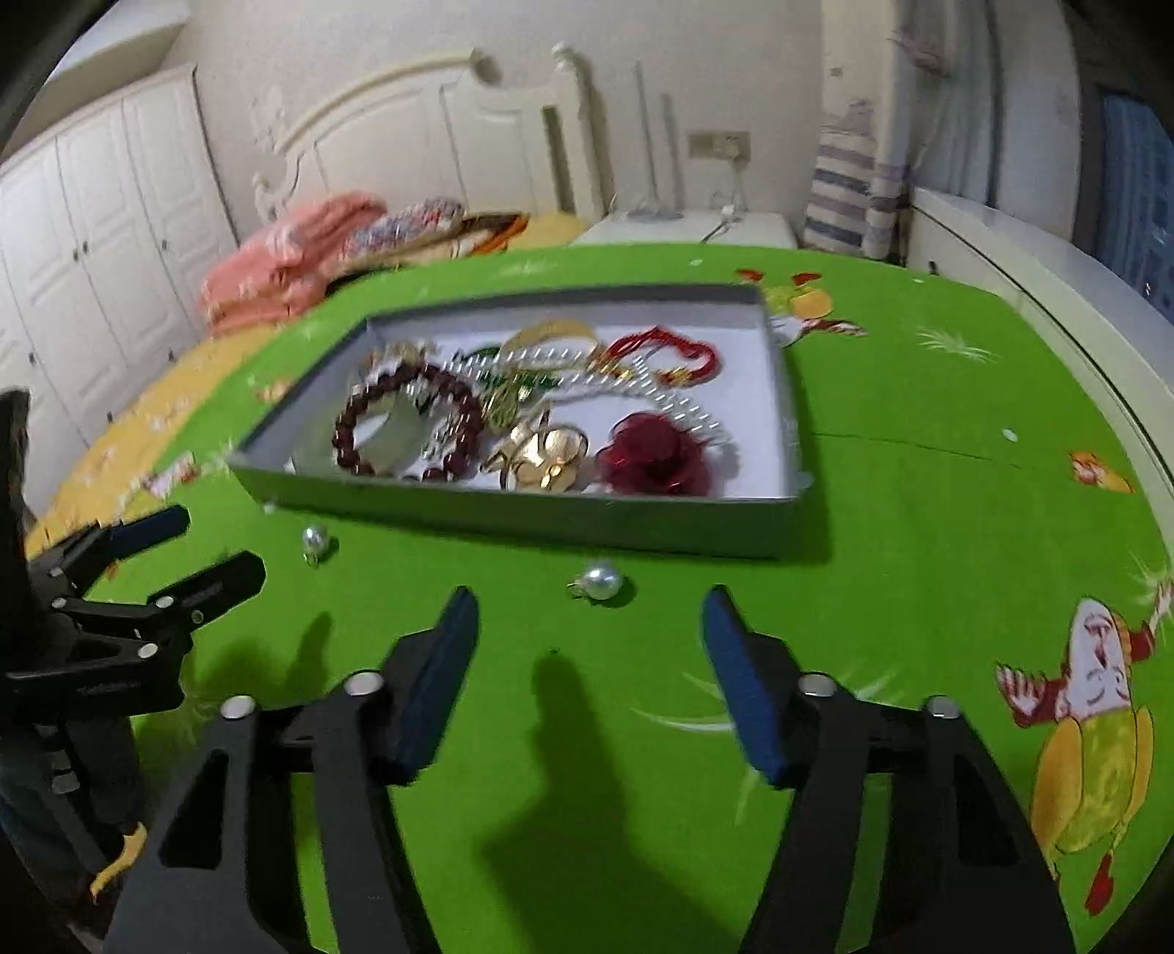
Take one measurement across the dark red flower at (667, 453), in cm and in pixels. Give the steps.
True size ≈ 4.2 cm
Edges: (599, 453), (704, 454)
Size in the image = √((704 - 599)² + (454 - 453)²) = 105 px
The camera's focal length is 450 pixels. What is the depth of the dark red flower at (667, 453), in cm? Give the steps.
Distance = focal length × true size / size in the image = 450 × 4.2 / 105 = 18.0 cm
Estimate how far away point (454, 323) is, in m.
0.303
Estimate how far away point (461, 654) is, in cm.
9.7
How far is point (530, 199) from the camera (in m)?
1.189
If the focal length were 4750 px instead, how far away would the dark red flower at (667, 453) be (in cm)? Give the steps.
Distance = focal length × true size / size in the image = 4750 × 4.2 / 105 = 190.0 cm
